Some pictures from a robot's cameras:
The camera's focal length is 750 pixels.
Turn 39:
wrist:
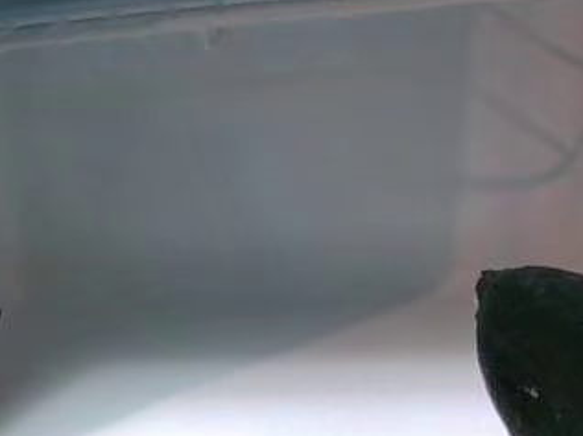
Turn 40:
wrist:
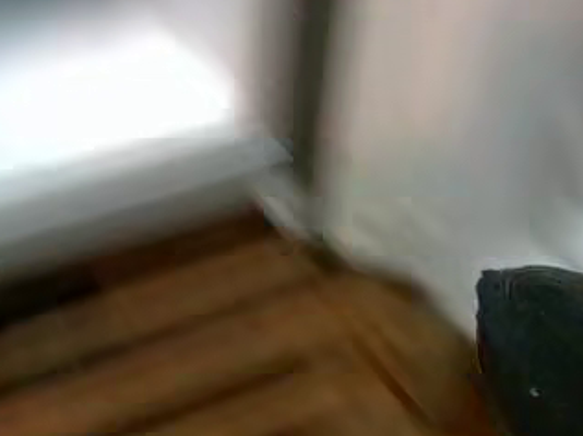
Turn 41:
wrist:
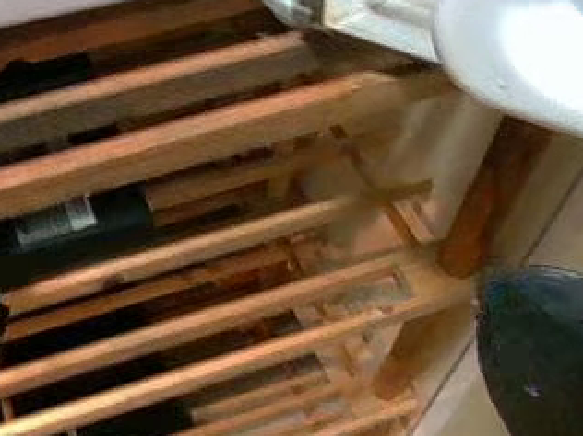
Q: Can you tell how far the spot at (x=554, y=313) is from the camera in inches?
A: 3.5
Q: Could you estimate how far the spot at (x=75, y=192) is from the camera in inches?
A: 9.1
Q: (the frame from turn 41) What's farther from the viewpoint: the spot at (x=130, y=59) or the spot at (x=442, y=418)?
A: spot at (x=442, y=418)
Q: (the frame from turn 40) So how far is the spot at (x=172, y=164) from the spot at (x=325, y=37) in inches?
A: 3.1
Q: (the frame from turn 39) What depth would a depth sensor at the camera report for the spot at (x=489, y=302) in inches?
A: 4.0
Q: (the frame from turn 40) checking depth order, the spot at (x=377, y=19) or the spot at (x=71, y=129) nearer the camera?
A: spot at (x=377, y=19)
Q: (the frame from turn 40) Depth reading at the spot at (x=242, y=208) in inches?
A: 12.8
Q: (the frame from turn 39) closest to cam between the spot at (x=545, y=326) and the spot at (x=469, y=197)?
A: spot at (x=545, y=326)
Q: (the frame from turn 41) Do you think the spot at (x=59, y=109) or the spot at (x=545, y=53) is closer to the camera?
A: spot at (x=545, y=53)
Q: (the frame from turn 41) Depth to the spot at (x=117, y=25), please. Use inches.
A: 9.7
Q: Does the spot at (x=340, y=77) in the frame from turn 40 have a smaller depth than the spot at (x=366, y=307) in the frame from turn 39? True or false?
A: True.
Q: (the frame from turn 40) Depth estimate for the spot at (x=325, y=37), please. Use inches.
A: 10.6
